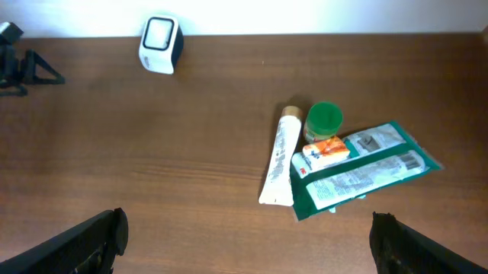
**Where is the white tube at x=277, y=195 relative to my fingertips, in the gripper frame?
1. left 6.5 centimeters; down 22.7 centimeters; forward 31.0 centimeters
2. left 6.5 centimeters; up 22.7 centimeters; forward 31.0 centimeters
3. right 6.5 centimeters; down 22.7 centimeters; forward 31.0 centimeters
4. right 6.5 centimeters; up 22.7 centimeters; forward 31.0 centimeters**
3.

